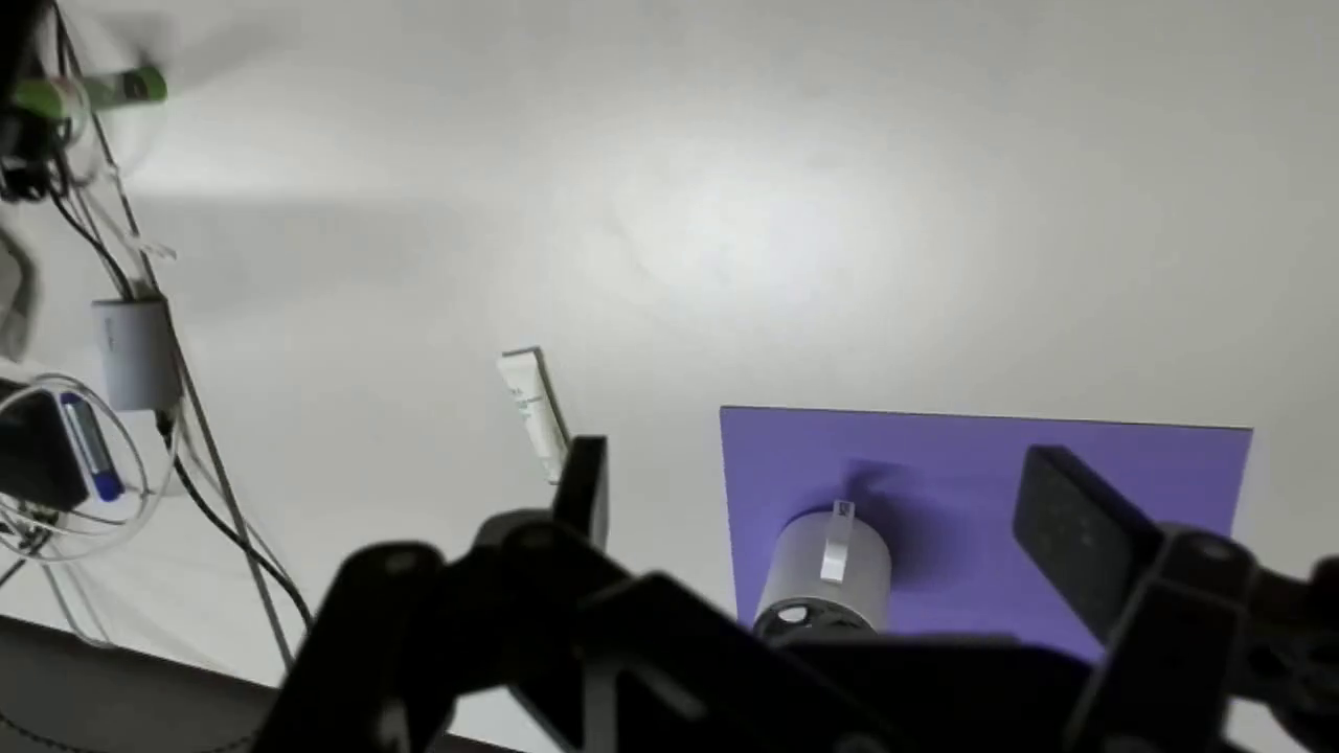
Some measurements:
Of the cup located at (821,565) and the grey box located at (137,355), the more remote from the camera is the grey box.
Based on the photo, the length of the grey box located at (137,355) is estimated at 9.2 centimeters.
